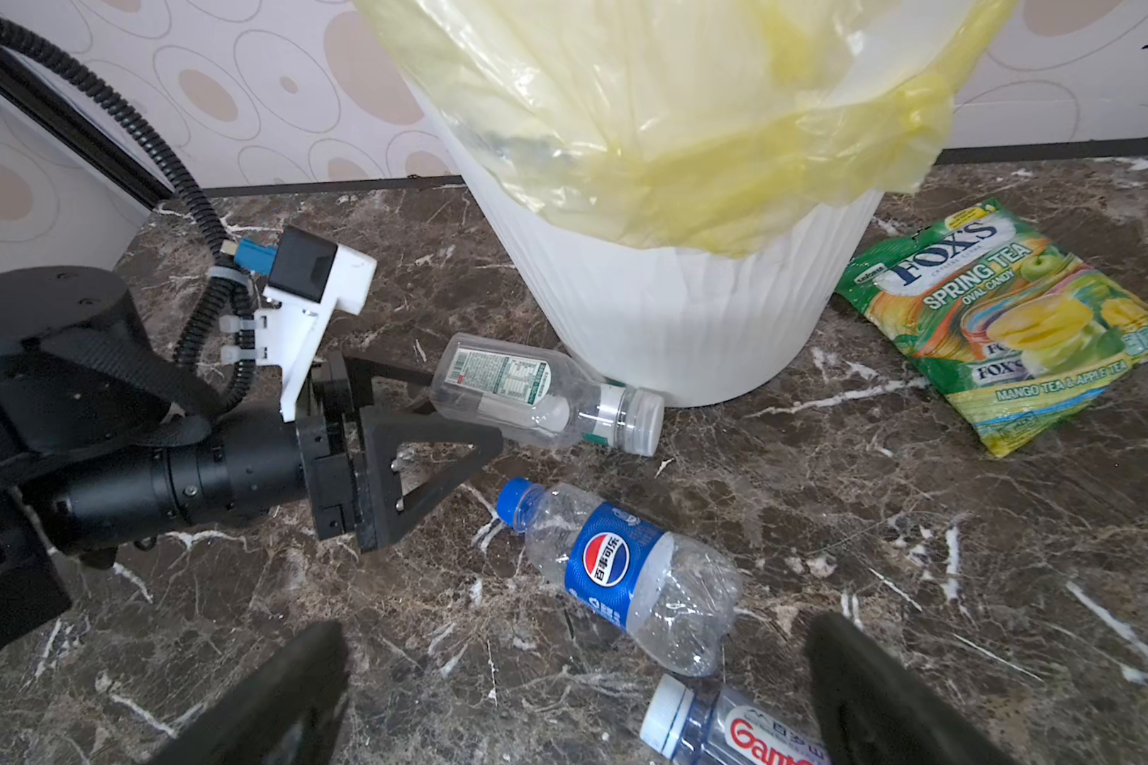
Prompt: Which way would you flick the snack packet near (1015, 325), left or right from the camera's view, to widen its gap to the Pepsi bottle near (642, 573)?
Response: right

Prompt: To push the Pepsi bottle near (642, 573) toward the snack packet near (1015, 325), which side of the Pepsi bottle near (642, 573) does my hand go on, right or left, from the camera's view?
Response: left

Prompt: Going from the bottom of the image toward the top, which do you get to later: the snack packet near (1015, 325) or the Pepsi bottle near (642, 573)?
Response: the snack packet

